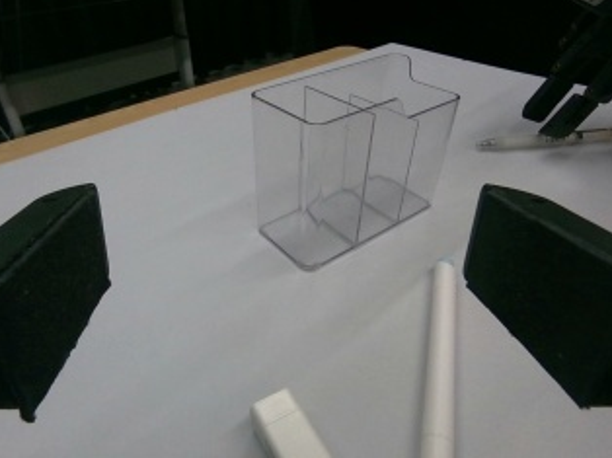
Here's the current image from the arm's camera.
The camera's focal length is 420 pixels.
**Is the organizer near <353, 121> too wide to fit between gripper fingers that open to 20 cm? (yes/no)**
No

**For the white stick-shaped marker near <439, 382> to reach the location of the organizer near <353, 121>, what distances along the camera's left/right, up/down and forward/back are needed? [centimetres]**
3.4 cm left, 12.9 cm up and 2.7 cm forward

